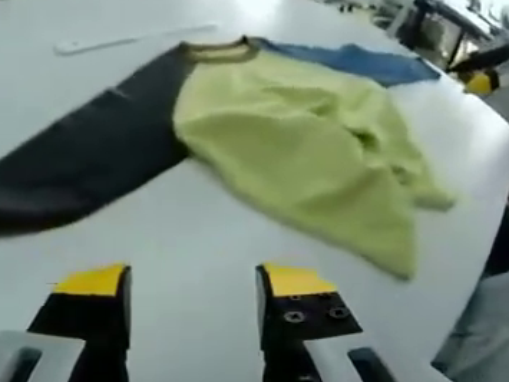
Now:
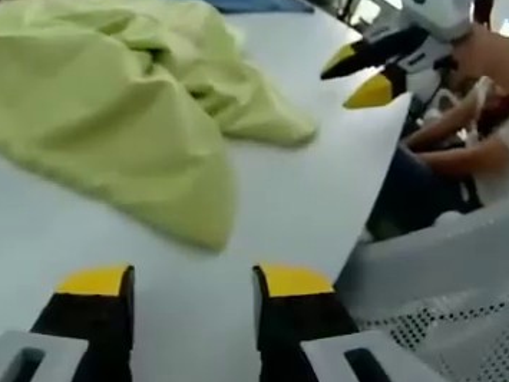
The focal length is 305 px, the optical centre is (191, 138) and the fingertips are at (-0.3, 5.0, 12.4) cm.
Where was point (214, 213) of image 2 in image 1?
[409, 256]
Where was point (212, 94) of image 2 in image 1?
[403, 171]
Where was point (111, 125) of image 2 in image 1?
[350, 197]
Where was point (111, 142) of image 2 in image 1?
[351, 209]
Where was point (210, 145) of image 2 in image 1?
[409, 211]
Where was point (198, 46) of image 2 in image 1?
[384, 128]
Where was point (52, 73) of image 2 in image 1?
[293, 151]
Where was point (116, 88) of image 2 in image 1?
[353, 170]
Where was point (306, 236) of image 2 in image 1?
[454, 272]
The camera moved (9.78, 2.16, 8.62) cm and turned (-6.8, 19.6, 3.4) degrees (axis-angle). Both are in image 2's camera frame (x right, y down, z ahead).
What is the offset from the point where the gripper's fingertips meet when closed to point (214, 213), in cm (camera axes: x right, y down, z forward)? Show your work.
In image 1: (409, 256)
Lens distortion: too large to triangulate
Estimated depth ≈ 16.6 cm
Right of the camera = (x − centre x) × depth ÷ focal length = (214 − 191) × 16.6 ÷ 305 = 1.3 cm
Down from the camera = (y − centre y) × depth ÷ focal length = (213 − 138) × 16.6 ÷ 305 = 4.1 cm
From the fingertips = (right, down, depth) − fingertips = (1.3, 4.1, 16.6) − (-0.3, 5.0, 12.4) = (1.6, -0.9, 4.2) cm
Is that point where the fingertips would close? no
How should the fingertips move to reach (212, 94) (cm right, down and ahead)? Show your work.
In image 1: (403, 171)
Lens distortion: too large to triangulate
Estimated depth ≈ 21.5 cm
Right of the camera = (x − centre x) × depth ÷ focal length = (212 − 191) × 21.5 ÷ 305 = 1.5 cm
Down from the camera = (y − centre y) × depth ÷ focal length = (94 − 138) × 21.5 ÷ 305 = -3.1 cm
From the fingertips = (right, down, depth) − fingertips = (1.5, -3.1, 21.5) − (-0.3, 5.0, 12.4) = (1.8, -8.1, 9.1) cm
Is that point where the fingertips would close? no
